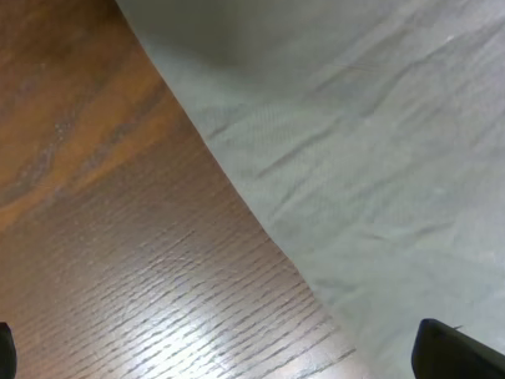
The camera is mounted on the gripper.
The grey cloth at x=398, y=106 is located 15.5 cm from the end effector's fingertips.
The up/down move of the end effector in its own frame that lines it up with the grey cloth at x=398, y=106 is 3.5 cm up.
